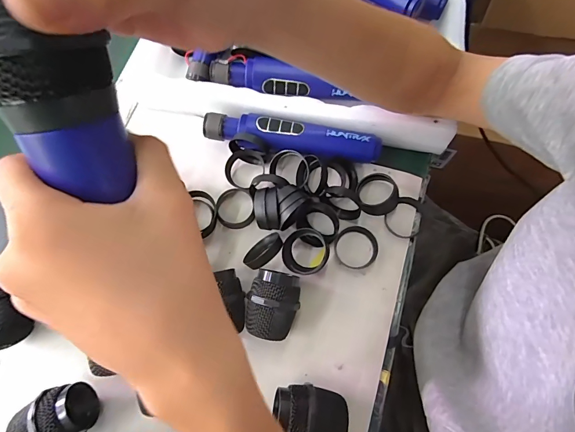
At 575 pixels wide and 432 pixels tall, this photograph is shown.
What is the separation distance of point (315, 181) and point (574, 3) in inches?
24.00

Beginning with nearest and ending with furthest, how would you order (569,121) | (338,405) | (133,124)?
(569,121) → (338,405) → (133,124)

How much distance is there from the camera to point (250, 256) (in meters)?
0.354

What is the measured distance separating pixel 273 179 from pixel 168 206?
20.0cm

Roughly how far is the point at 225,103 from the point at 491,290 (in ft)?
1.089

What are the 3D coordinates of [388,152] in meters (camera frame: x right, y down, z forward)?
(0.117, -0.074, 0.409)

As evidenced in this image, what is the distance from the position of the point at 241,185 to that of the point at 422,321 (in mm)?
269

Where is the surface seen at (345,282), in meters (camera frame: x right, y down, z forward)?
(0.059, 0.067, 0.355)

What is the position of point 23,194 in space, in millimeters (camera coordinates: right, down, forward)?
(-100, -8, 133)

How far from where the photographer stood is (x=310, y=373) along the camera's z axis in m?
0.330

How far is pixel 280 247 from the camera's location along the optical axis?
1.124ft

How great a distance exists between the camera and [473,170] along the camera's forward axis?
755 millimetres

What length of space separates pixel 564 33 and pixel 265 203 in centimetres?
70.2

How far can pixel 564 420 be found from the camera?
0.897 ft

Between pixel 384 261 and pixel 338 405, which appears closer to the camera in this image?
pixel 338 405

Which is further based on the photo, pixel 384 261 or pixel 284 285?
pixel 384 261

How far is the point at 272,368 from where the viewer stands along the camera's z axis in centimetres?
32.8

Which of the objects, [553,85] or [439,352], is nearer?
[553,85]

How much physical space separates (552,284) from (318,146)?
24.3 cm

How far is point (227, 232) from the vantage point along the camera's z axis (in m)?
0.372

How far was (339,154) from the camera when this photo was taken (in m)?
0.375

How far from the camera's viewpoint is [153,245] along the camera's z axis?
0.144m

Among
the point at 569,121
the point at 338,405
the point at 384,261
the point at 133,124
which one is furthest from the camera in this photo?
the point at 133,124
